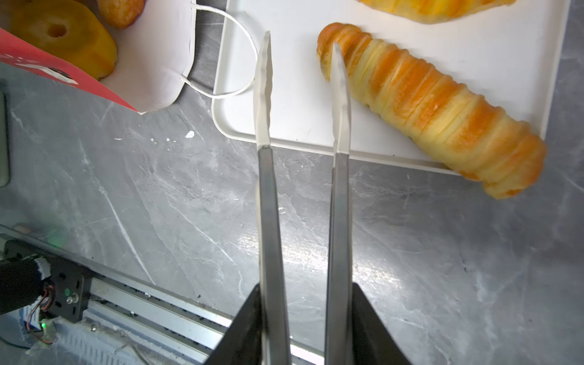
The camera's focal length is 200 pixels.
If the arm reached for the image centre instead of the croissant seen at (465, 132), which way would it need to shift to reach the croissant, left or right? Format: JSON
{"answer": "right"}
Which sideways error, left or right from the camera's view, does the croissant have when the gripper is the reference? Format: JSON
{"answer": "right"}
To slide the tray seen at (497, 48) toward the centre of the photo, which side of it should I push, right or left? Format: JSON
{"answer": "right"}
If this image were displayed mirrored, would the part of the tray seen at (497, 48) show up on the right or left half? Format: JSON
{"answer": "left"}
